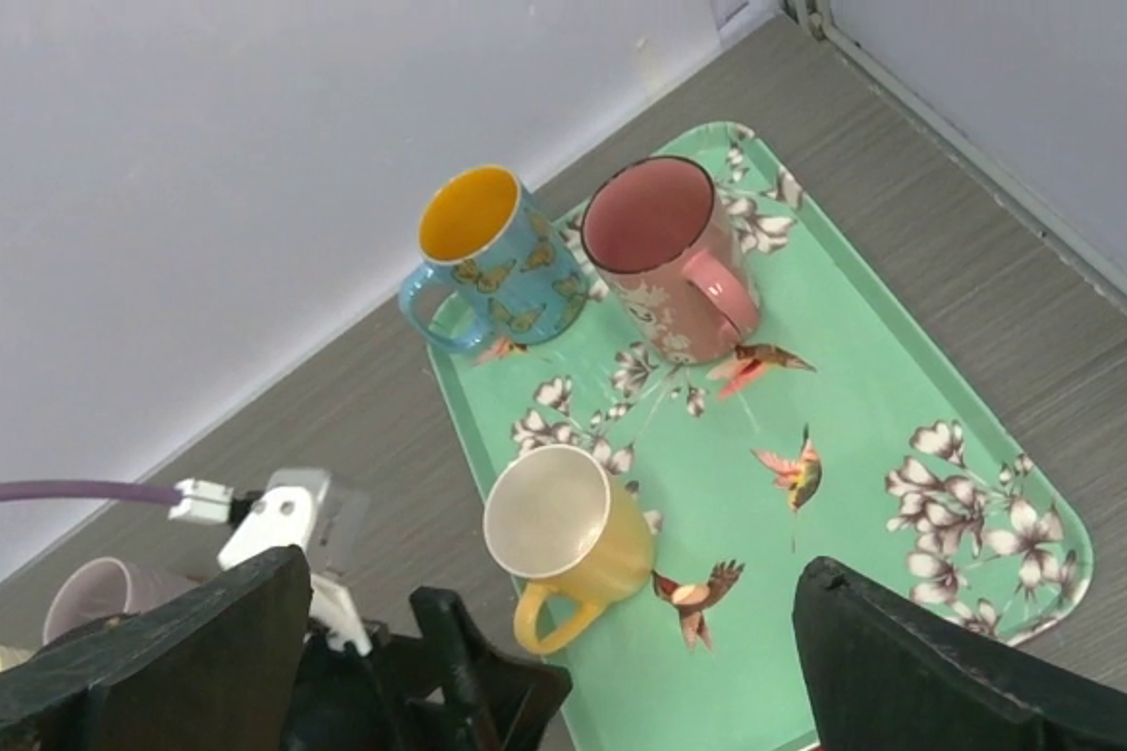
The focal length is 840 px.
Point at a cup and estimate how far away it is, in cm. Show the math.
Pixel: (496, 251)
Edges: (429, 203), (533, 342)
Size in the image = sqrt((533 - 429)^2 + (342 - 203)^2) = 174 px
Actual size ≈ 12.7 cm
Depth = focal length * actual size / size in the image = 840 * 12.7 / 174 = 61.3 cm
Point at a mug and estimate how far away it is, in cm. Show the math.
Pixel: (564, 526)
Edges: (503, 474), (605, 607)
Size in the image = sqrt((605 - 503)^2 + (607 - 474)^2) = 168 px
Actual size ≈ 10.1 cm
Depth = focal length * actual size / size in the image = 840 * 10.1 / 168 = 50.5 cm
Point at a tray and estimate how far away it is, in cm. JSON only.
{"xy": [933, 510], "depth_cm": 48.1}
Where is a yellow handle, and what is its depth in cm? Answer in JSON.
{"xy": [529, 618], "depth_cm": 46.5}
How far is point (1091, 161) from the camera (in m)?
0.476
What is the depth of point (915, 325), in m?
0.513
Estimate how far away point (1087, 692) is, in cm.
8.7
